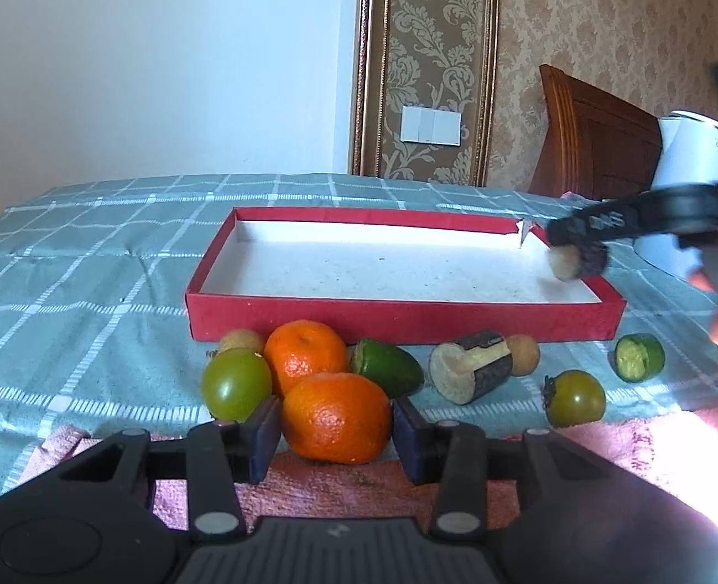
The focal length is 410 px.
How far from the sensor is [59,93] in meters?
0.663

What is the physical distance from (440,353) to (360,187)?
0.482 metres

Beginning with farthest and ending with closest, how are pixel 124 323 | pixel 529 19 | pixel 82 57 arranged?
pixel 529 19
pixel 82 57
pixel 124 323

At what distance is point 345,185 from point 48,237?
17.97 inches

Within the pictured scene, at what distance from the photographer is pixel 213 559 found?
4.8 centimetres

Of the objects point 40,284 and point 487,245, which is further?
point 487,245

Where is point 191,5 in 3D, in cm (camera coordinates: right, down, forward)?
(-36.4, -64.6, 70.2)

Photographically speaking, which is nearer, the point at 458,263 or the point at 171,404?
the point at 171,404

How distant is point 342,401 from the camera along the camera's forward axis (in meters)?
0.137

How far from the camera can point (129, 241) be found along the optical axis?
15.30 inches

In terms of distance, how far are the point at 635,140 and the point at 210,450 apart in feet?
5.716

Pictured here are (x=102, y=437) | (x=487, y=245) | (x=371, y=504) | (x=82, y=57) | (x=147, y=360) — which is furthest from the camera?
(x=82, y=57)

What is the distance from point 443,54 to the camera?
89.4 centimetres

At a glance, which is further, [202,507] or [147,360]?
[147,360]

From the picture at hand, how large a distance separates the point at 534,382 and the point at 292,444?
0.162 meters

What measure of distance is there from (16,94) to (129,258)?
29.43 inches

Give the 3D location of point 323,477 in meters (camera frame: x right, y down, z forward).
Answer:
(-0.012, 0.067, 0.139)

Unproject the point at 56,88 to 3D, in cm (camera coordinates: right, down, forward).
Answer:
(-67.1, -46.8, 65.4)

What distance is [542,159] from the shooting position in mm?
1156

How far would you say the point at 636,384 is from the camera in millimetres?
234

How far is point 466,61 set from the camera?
3.038ft

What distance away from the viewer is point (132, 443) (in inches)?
3.24

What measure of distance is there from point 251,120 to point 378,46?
34.1 cm
